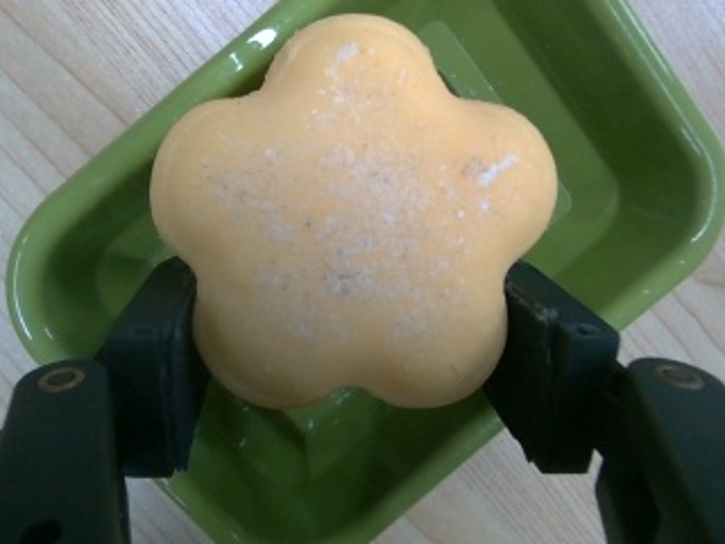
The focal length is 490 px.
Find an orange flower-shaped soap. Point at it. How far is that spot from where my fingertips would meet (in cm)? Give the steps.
Where the fingertips would meet: at (350, 300), depth: about 11.2 cm
Orange flower-shaped soap: at (354, 205), depth: about 6.7 cm
Forward = object depth - fingertip depth = 6.7 - 11.2 = -4.5 cm
Right of the fingertips: about -0.3 cm
Down from the fingertips: about -1.6 cm
Total distance = sqrt(forward^2 + right^2 + down^2) = sqrt((-4.5)^2 + (-0.3)^2 + (-1.6)^2) = 4.8 cm
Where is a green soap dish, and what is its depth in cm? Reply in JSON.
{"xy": [649, 146], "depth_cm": 9.6}
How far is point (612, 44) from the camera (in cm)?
8.8
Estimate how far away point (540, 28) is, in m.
0.097
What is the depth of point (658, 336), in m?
0.139
